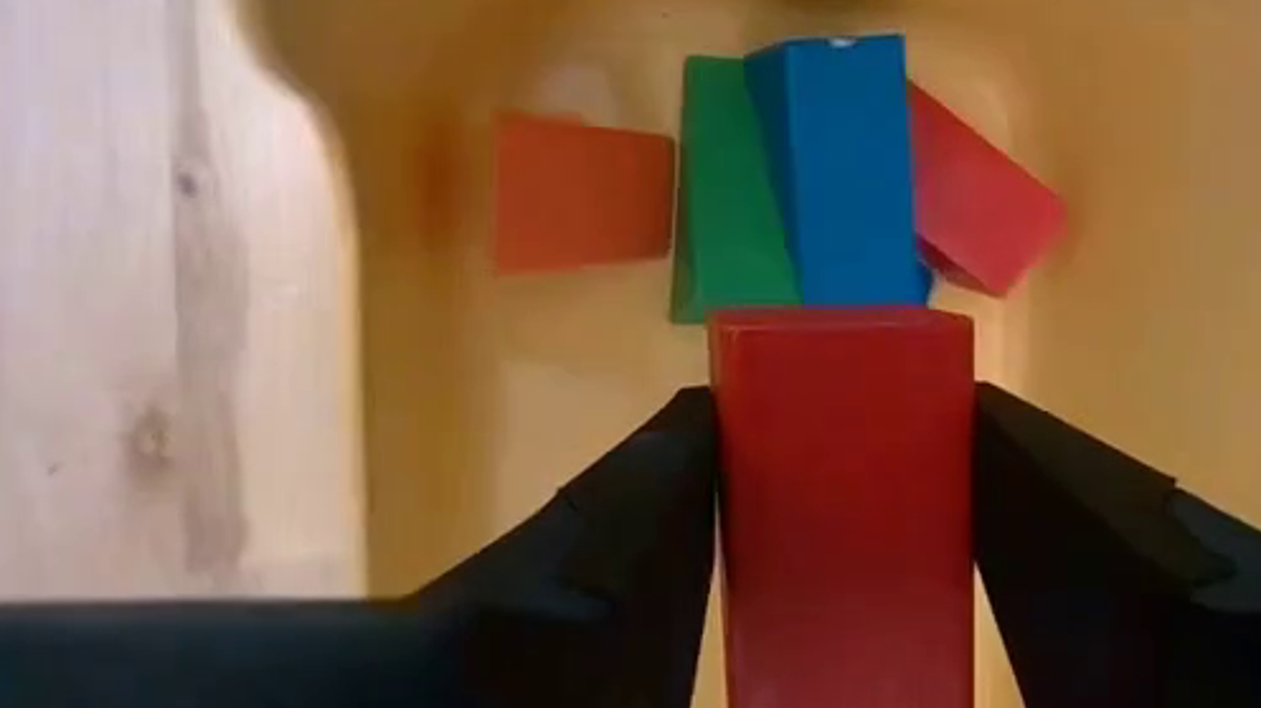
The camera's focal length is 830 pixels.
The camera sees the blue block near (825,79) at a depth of 18cm.
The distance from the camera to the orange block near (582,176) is 18cm.
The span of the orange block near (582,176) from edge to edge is 3cm.
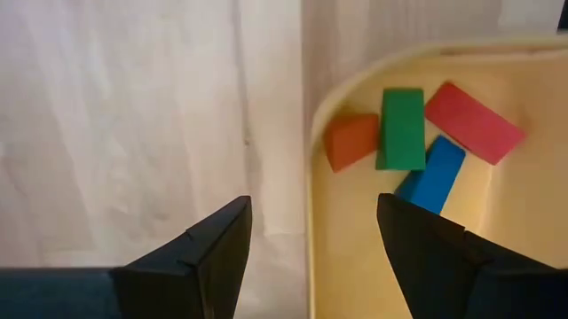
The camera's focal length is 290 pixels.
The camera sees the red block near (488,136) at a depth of 22cm.
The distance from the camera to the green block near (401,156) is 22cm.
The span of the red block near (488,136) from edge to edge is 3cm.
